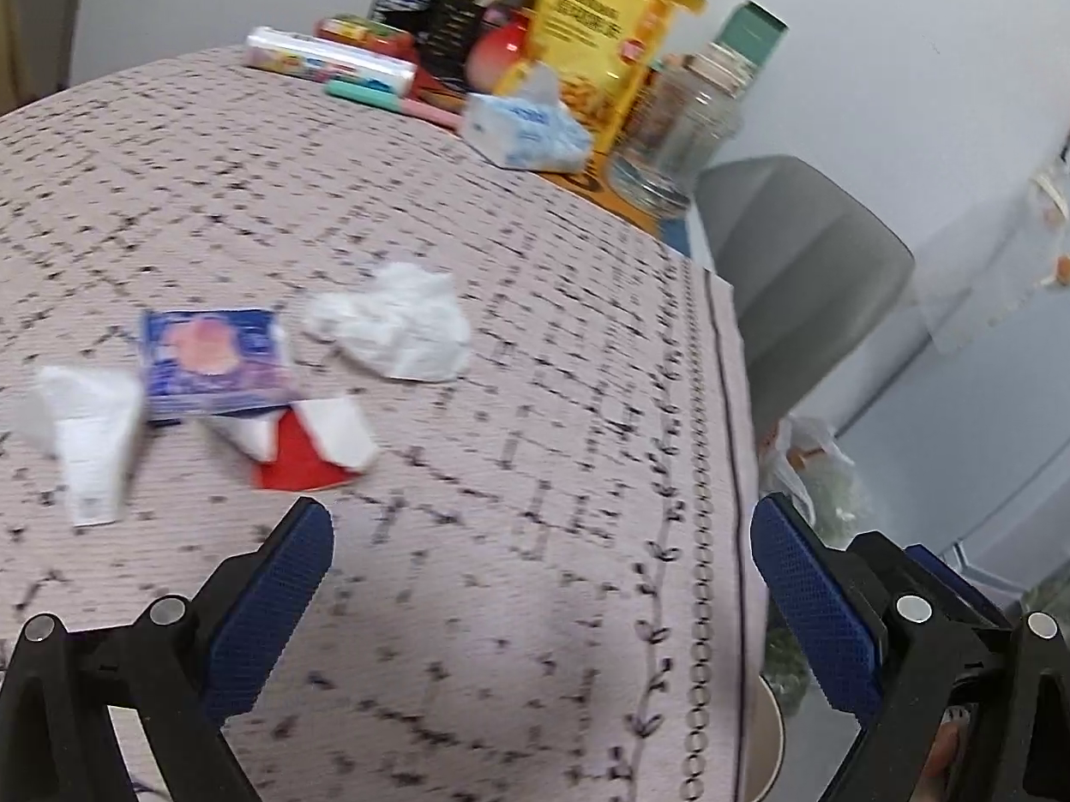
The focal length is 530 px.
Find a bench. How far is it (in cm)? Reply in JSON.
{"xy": [540, 662], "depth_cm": 18.5}
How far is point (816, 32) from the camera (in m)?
0.765
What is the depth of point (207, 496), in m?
0.170
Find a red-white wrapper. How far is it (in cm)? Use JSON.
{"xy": [309, 448], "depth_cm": 19.9}
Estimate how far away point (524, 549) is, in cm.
22.2
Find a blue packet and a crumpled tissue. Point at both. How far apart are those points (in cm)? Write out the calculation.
Blue packet: pixel (214, 354), depth ≈ 19.3 cm
Crumpled tissue: pixel (403, 320), depth ≈ 24.5 cm
Gap in the image plane ≈ 7.4 cm
Depth gap = 24.5 - 19.3 = 5.2 cm
Total distance = √(gap in the image plane² + depth gap²) = √(7.4² + 5.2²) = 9.0 cm
